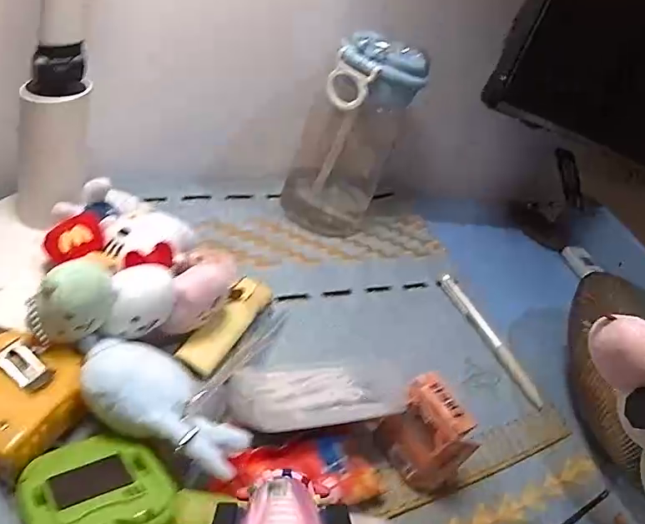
how much farther the blue lid near (397, 68) is than the yellow tape measure near (19, 387):
14.8cm
depth difference (the white pen near (491, 341) farther than the orange box near (428, 429)):
14.0cm
the green gadget near (94, 496) depth value:
19.1cm
